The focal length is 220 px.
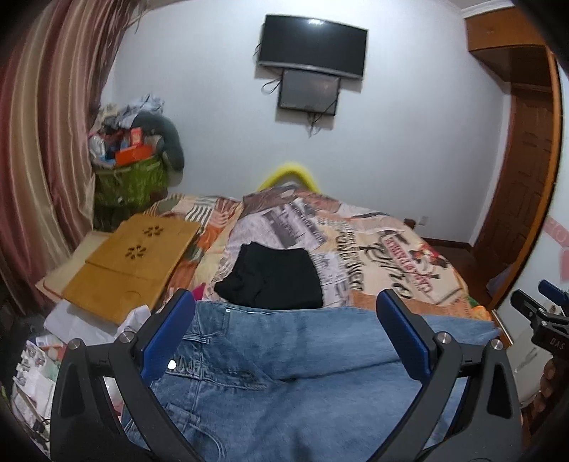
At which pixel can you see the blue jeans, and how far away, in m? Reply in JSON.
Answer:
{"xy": [285, 363], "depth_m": 0.296}

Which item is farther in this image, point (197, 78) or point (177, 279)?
point (197, 78)

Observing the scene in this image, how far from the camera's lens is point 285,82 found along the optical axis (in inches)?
47.27

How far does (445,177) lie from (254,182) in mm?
1663

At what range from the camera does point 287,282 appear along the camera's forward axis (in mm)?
523

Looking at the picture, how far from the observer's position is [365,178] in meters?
1.578

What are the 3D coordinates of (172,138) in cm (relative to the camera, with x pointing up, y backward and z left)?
(64.4, -130.5, 80.9)

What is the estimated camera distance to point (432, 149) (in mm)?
1426

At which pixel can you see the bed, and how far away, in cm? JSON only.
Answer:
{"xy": [391, 256], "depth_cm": 65.5}

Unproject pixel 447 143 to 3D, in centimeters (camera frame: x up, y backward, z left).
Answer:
(73.6, -138.1, -138.4)

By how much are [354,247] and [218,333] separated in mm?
502

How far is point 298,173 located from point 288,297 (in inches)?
47.70

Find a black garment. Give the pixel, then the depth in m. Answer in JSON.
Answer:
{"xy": [274, 277], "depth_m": 0.537}

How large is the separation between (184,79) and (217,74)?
0.269 meters

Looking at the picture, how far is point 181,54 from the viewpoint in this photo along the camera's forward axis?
3.617 feet

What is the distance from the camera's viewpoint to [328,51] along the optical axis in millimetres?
1076

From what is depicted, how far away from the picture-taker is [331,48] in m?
1.062

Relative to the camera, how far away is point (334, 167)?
1.546m

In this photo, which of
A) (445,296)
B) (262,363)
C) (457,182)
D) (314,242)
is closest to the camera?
(262,363)

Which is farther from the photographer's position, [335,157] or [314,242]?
[335,157]
